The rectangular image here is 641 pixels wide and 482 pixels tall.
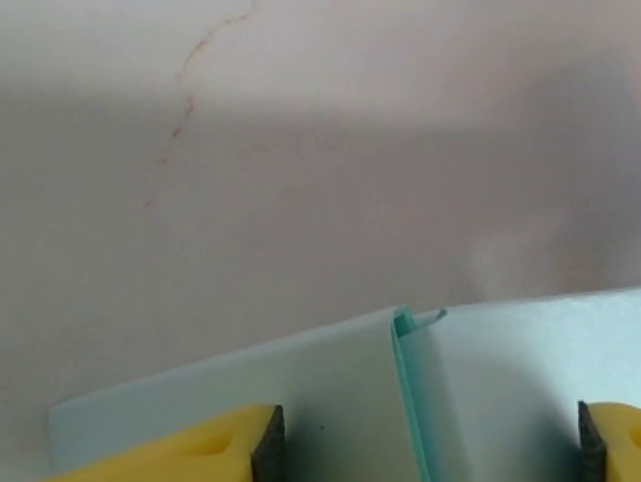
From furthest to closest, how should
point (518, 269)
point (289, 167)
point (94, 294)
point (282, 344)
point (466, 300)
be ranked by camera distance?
point (518, 269) → point (466, 300) → point (289, 167) → point (94, 294) → point (282, 344)

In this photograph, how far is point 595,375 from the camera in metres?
0.100

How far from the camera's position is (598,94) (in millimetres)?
365

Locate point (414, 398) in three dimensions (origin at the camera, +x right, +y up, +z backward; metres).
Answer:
(0.011, -0.018, -0.082)

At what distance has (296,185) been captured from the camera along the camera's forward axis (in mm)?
211

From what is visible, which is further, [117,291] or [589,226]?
[589,226]

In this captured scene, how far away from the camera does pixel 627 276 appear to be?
33.4cm

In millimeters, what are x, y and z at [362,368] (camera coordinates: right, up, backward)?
(5, -15, -86)

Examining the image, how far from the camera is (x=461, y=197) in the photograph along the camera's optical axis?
261 millimetres

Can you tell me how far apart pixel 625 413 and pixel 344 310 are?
13.1 cm

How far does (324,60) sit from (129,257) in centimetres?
9.7

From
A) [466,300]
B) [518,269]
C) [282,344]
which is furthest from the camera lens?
[518,269]

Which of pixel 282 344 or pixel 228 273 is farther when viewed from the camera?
pixel 228 273

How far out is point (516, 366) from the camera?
0.089 meters

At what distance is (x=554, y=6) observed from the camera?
355 millimetres

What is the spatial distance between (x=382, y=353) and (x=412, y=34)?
8.15 inches

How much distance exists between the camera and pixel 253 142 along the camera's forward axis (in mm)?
204

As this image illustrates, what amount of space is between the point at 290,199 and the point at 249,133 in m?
0.022

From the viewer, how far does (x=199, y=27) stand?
0.662 feet

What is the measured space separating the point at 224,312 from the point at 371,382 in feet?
0.344

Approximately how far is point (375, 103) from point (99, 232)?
0.110 metres

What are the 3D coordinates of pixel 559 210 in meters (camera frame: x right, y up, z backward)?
(0.108, 0.013, -0.307)

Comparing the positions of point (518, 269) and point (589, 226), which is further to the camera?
point (589, 226)
